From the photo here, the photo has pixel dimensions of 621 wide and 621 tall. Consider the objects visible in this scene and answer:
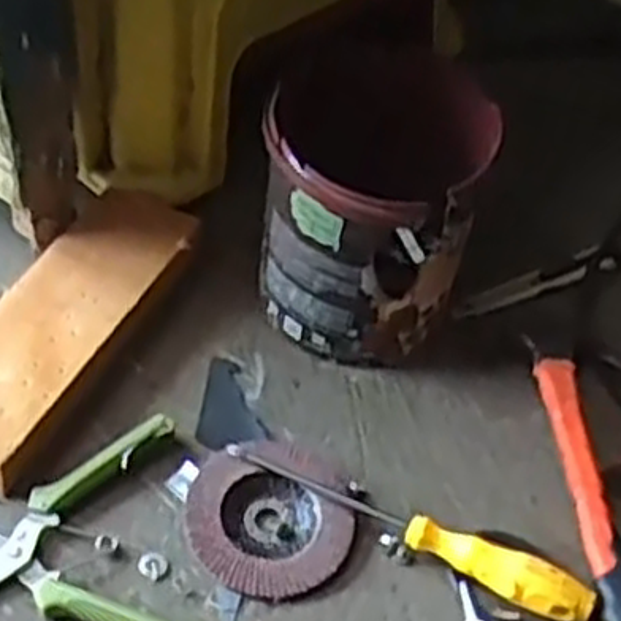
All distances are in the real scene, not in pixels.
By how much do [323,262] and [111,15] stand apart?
219 millimetres

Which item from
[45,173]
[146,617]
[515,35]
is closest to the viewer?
[146,617]

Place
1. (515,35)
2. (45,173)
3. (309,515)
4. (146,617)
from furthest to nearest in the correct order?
(515,35) > (45,173) > (309,515) > (146,617)

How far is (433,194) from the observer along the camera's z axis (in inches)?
31.67

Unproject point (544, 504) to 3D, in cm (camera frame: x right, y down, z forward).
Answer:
(14.4, 12.0, 68.3)

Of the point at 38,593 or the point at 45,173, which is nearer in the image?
the point at 38,593

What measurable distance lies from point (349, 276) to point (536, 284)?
0.607 feet

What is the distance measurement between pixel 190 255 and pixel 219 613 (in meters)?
0.251

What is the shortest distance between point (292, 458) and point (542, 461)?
0.165m

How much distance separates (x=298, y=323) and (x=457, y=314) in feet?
0.392

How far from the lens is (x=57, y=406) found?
65.4 centimetres

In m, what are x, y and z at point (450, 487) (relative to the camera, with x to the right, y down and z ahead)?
(0.087, 0.110, 0.687)

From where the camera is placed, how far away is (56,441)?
25.38 inches

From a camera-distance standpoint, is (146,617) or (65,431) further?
(65,431)

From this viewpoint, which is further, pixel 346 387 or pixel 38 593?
pixel 346 387

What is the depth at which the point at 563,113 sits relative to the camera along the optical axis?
980 millimetres

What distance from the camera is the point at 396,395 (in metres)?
0.728

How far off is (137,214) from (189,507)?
21.8cm

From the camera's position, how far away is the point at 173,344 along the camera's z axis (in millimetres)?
734

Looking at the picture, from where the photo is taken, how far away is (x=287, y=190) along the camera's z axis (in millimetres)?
647

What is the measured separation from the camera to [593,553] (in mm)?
637

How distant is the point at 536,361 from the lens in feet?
2.422

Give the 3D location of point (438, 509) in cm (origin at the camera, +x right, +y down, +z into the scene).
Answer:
(7.9, 12.3, 67.8)
